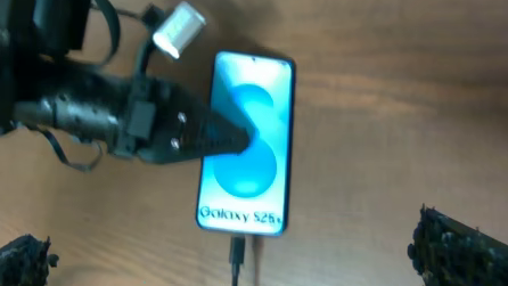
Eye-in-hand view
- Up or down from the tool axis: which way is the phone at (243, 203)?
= down
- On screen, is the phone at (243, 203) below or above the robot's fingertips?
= above
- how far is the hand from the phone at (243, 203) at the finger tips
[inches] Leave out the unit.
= 8.9
